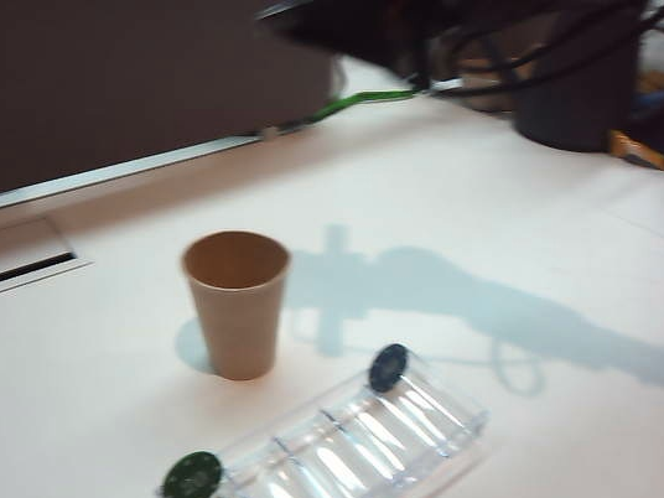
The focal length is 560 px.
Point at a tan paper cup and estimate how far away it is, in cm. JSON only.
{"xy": [237, 269], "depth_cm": 42.2}
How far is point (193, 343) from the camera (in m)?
0.448
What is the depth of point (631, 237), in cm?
58.1
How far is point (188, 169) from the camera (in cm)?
69.7
